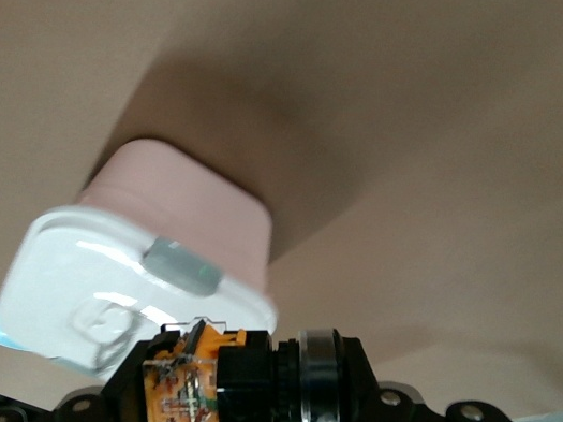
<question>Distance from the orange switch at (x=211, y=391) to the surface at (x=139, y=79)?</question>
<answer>34.0 cm.</answer>
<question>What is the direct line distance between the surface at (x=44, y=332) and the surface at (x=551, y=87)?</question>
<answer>57.0 cm.</answer>
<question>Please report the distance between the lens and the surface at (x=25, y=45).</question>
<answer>38.4 cm.</answer>
